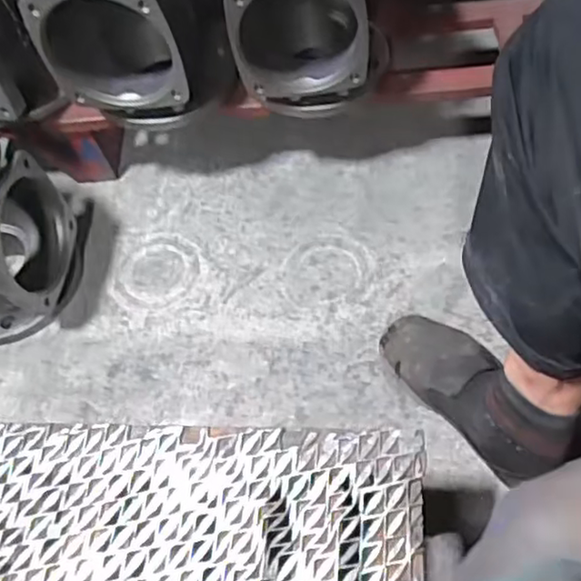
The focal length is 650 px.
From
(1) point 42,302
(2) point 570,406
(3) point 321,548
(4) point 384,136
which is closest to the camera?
(3) point 321,548

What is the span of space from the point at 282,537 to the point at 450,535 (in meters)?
0.252

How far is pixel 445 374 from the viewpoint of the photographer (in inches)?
27.28

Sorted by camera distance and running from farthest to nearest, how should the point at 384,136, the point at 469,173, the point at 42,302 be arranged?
the point at 384,136 > the point at 469,173 > the point at 42,302

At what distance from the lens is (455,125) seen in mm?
1011

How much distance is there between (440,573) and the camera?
652 millimetres

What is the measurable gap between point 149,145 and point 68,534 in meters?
0.641

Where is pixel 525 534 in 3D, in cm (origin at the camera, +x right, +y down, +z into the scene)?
(10.4, 10.9, 27.6)

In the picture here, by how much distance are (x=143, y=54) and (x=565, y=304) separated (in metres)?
0.625

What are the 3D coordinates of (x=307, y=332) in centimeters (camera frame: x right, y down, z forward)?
(2.4, 5.5, 84.1)

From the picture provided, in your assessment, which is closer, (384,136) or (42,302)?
(42,302)

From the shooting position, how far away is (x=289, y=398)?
792mm

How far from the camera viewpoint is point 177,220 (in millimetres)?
954

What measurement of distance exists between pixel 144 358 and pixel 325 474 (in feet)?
1.250

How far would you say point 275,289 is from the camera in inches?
34.64

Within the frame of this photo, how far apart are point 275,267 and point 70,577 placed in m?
0.478

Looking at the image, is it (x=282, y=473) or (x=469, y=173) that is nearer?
(x=282, y=473)

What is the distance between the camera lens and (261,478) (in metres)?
0.537

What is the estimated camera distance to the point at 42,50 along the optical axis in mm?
761

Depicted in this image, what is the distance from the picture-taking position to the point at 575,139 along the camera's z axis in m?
0.373

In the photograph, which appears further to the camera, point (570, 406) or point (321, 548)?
point (570, 406)

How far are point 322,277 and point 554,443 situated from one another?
1.267ft

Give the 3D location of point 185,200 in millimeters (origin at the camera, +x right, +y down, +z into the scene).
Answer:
(-146, -127, 969)
